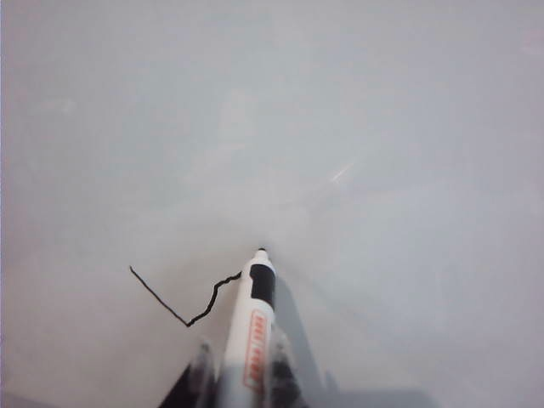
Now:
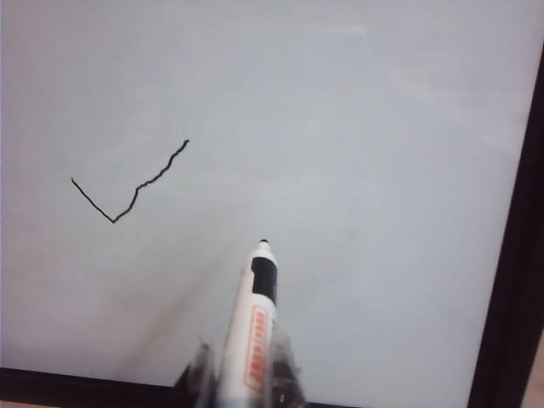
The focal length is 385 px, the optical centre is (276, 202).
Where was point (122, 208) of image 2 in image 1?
[198, 310]
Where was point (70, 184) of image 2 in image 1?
[129, 273]
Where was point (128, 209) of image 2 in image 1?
[206, 312]
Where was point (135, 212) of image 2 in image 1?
[215, 317]
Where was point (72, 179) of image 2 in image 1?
[131, 268]
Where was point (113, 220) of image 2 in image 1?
[187, 323]
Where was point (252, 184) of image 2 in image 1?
[402, 295]
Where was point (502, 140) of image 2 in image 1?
out of view
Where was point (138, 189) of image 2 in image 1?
[217, 287]
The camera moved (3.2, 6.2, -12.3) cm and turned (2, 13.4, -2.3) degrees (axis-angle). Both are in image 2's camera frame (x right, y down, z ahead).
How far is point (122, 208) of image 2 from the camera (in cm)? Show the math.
Match in image 1: (198, 310)
Lens distortion: small
With the camera's turn undone = (198, 310) rotated by (-2, -13.4, 2.3) degrees = (91, 329)
Shift in y = 329 - 208 = 121 px
Pixels from centre = 329 - 202 = 127 px
Depth = (focal length * move down - pixels from centre * move ahead) / shift = (385 * 6.2 - 127 * (-12.3)) / 121 = (2387 - (-1562.1)) / 121 = 3949.1 / 121 = 32.6 cm
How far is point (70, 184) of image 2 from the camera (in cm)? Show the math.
Match in image 1: (129, 273)
Lens distortion: small
With the camera's turn undone = (129, 273) rotated by (-2, -13.4, 2.3) degrees = (8, 289)
Shift in y = 289 - 184 = 105 px
Pixels from centre = 289 - 202 = 87 px
Depth = (focal length * move down - pixels from centre * move ahead) / shift = (385 * 6.2 - 87 * (-12.3)) / 105 = (2387 - (-1070.1)) / 105 = 3457.1 / 105 = 32.9 cm
